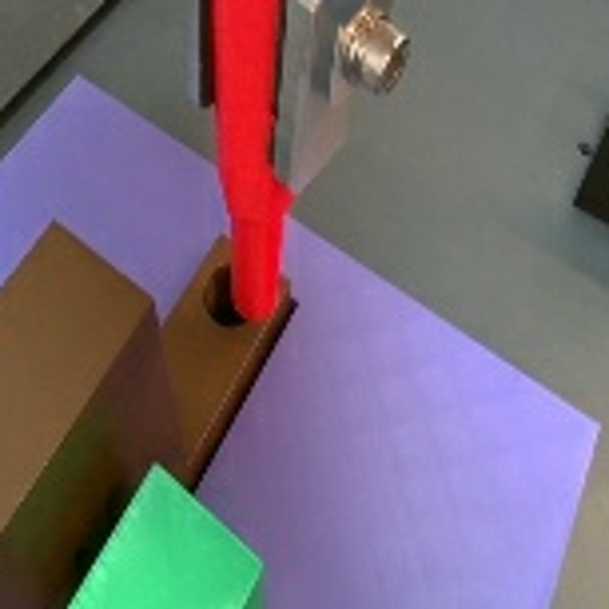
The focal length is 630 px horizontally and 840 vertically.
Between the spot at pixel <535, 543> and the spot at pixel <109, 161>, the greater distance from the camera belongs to the spot at pixel <109, 161>.
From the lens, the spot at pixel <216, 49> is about 13.3 centimetres away.
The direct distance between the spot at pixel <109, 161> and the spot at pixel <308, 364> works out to 10.5 centimetres.
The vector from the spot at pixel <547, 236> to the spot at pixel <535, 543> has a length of 14.6 centimetres.
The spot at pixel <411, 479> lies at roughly 20.1 centimetres from the camera.
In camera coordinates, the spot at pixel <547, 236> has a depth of 31.1 centimetres.
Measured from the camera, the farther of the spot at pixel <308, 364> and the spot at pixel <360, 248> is the spot at pixel <360, 248>.
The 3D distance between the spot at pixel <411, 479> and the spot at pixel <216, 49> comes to 11.8 centimetres.
